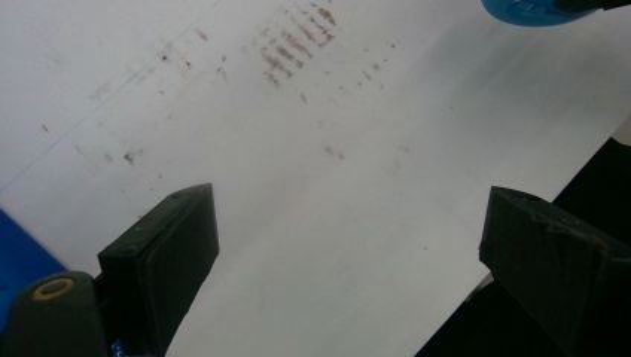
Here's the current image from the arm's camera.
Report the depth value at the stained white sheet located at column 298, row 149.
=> Roughly 24.4 centimetres from the viewpoint.
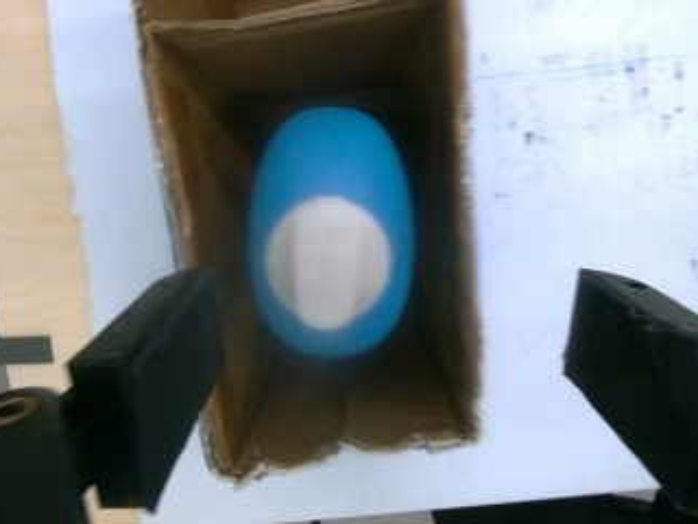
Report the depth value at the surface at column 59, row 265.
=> Roughly 33.9 centimetres from the viewpoint.
